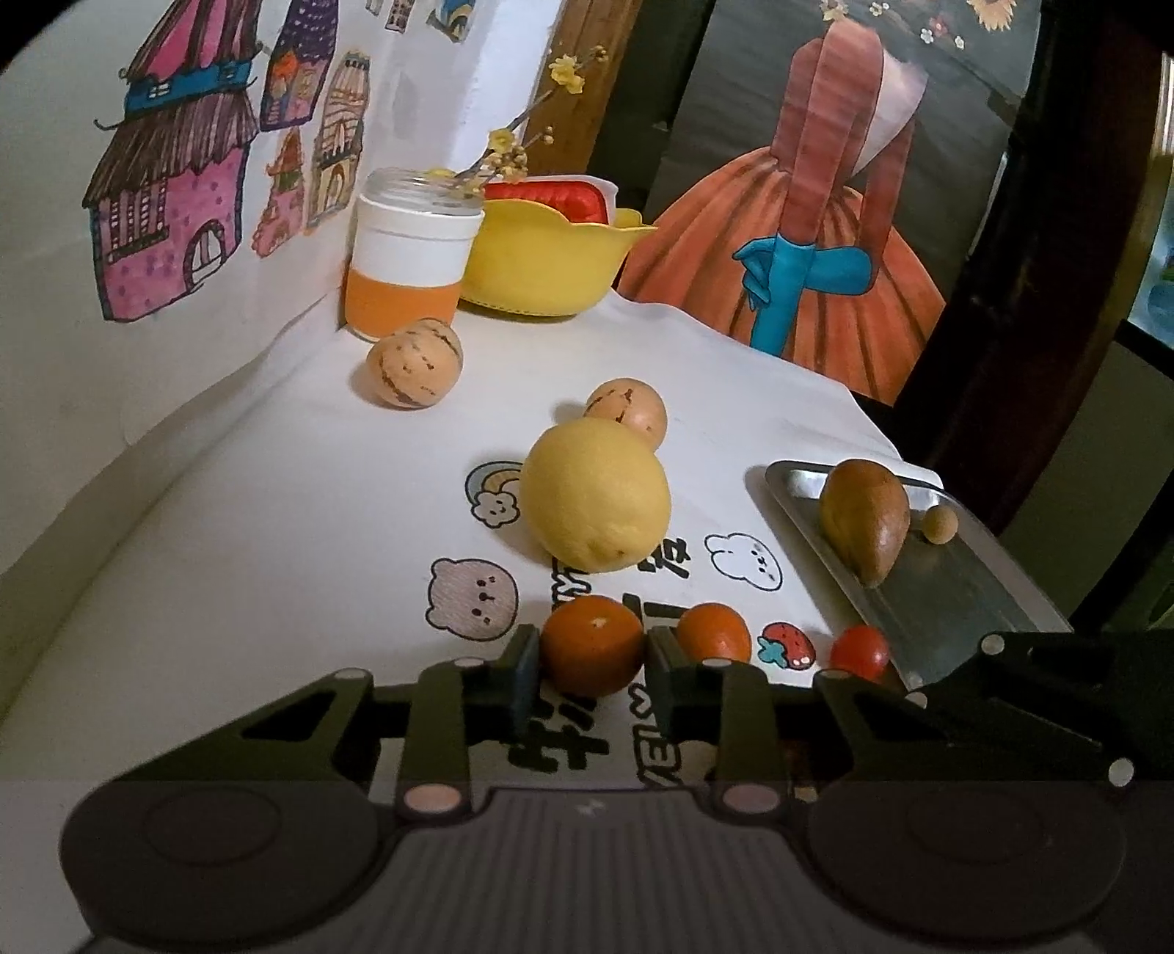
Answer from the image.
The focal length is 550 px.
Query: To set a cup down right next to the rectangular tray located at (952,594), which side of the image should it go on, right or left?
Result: right
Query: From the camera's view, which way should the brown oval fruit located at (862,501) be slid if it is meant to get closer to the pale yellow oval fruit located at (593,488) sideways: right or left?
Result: left
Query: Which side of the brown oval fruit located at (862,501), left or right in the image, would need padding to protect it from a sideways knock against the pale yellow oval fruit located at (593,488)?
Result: left
